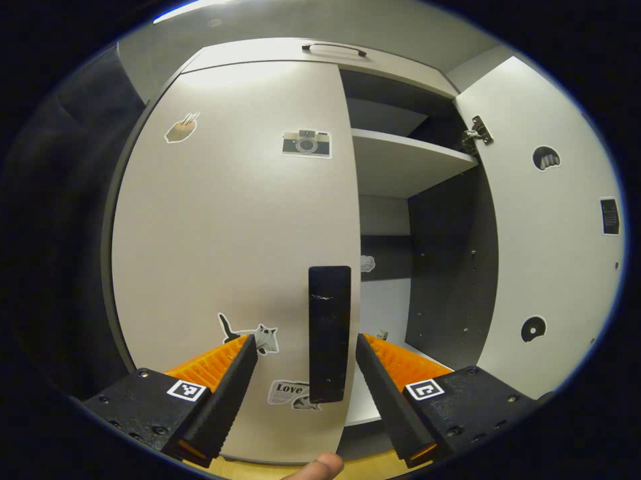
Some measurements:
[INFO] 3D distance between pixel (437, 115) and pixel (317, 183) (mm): 370
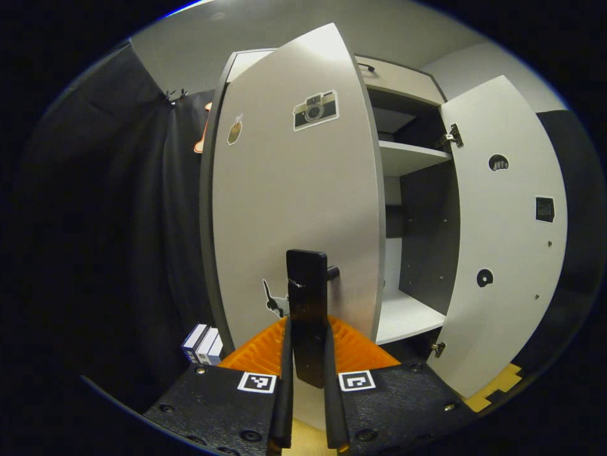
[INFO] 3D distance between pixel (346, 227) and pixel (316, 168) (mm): 62
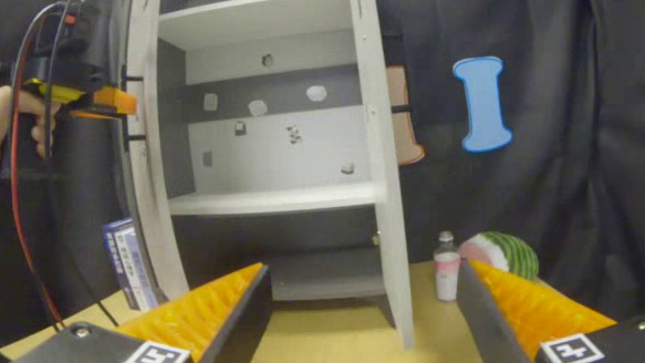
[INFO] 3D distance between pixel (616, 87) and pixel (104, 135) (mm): 1710
